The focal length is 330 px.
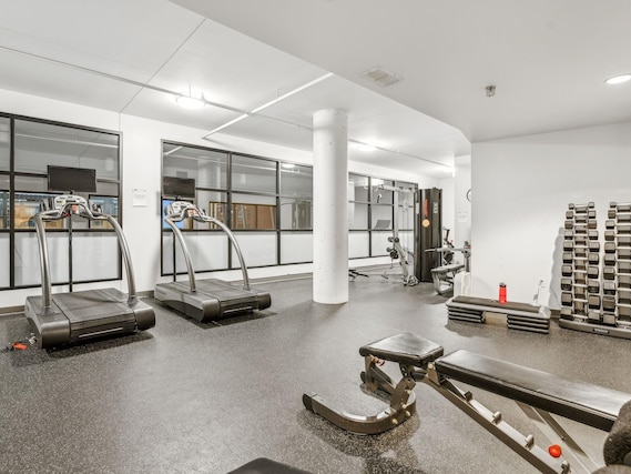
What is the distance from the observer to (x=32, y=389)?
2.42 metres

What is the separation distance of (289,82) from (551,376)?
13.6 feet

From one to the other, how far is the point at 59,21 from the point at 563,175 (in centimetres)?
610

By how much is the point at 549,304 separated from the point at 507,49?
3.65 meters

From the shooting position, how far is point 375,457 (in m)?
1.76

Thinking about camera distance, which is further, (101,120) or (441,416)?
(101,120)

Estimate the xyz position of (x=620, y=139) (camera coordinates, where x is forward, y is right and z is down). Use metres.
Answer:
(4.33, 3.80, -1.22)

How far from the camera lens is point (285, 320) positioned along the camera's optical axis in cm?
442

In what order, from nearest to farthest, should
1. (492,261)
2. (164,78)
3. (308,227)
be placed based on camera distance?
(164,78), (492,261), (308,227)

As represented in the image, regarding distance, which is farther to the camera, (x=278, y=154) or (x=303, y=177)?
(x=303, y=177)

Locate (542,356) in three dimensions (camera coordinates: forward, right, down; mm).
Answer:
(3237, 2137, 1130)

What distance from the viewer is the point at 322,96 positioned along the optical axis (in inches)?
189

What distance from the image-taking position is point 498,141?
16.8 feet

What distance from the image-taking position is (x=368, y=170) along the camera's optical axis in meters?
9.92

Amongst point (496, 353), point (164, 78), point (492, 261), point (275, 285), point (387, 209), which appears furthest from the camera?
point (387, 209)

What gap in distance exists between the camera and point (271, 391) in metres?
2.46

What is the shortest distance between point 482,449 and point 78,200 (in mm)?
4874

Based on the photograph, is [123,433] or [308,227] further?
[308,227]

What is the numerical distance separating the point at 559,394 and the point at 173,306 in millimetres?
4716

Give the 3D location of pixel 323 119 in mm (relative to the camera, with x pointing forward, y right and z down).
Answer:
(5334, 113, -1882)

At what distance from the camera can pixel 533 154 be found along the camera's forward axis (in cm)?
485

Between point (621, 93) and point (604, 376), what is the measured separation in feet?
9.01

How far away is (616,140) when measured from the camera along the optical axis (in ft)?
14.3
